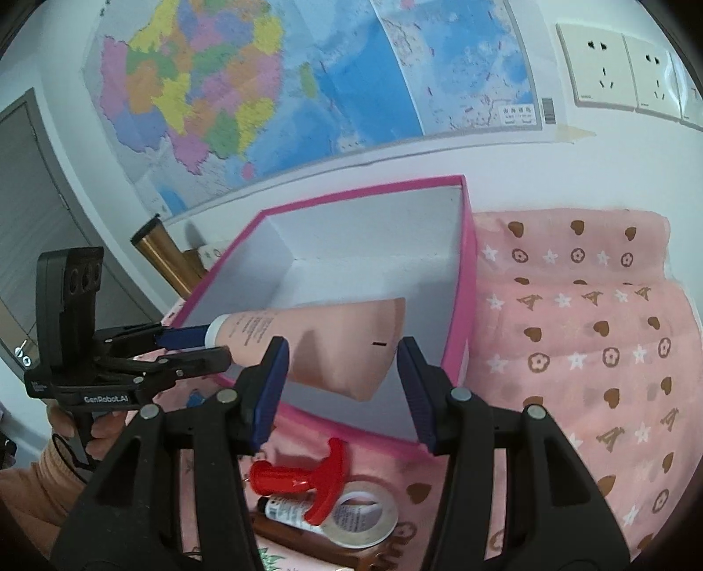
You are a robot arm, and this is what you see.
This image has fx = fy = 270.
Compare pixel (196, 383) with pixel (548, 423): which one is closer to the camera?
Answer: pixel (548, 423)
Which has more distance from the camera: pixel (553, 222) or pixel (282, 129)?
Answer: pixel (282, 129)
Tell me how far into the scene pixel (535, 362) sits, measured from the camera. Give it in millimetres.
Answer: 182 mm
